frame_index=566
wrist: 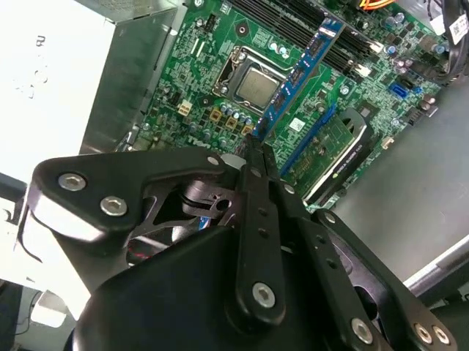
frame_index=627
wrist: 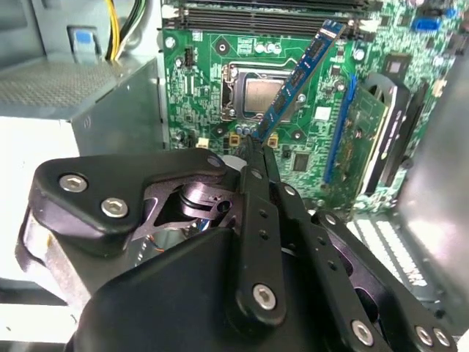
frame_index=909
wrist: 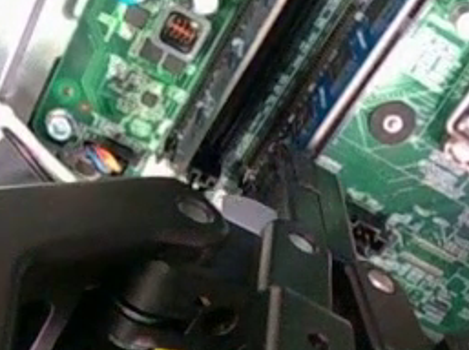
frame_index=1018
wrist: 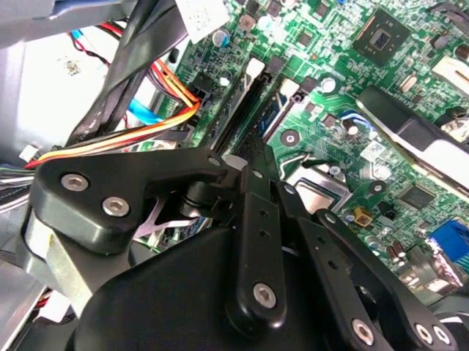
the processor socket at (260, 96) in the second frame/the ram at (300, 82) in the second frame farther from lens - The processor socket.
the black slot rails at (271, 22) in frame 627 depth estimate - 22.8 centimeters.
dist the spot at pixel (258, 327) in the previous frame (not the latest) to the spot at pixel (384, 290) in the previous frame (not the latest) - 4.2 centimeters.
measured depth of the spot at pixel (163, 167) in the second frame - 9.8 centimeters.
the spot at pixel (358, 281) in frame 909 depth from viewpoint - 12.9 centimeters.
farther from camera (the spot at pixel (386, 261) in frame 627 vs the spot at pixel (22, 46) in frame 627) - The spot at pixel (386, 261) in frame 627.
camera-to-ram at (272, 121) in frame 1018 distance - 15.9 centimeters.
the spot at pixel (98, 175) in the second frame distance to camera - 8.1 centimeters.
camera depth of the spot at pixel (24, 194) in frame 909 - 10.1 centimeters.
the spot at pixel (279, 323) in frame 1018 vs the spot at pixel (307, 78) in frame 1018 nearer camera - The spot at pixel (279, 323) in frame 1018.
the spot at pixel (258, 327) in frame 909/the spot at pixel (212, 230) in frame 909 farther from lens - The spot at pixel (212, 230) in frame 909.
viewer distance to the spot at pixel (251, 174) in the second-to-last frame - 19.1 centimeters.
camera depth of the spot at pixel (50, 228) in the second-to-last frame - 9.7 centimeters.
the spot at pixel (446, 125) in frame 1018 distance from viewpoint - 16.7 centimeters.
